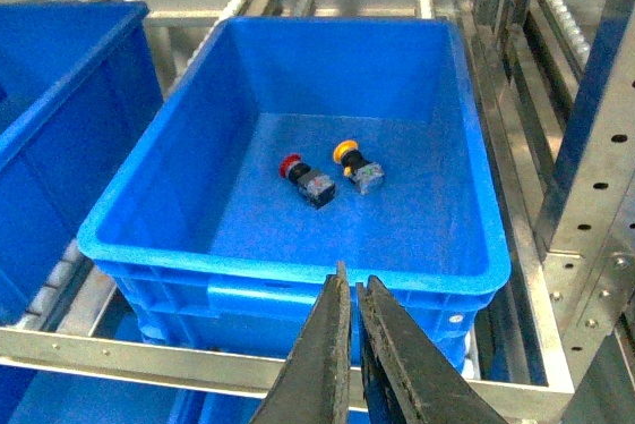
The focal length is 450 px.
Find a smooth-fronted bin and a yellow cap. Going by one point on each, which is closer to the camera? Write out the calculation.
Smooth-fronted bin: at (209, 243), depth ≈ 54.9 cm
Yellow cap: at (349, 144), depth ≈ 63.1 cm
Comparison: 54.9 < 63.1
Answer: smooth-fronted bin
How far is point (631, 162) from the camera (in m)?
0.344
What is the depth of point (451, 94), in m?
0.547
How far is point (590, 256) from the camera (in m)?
0.424
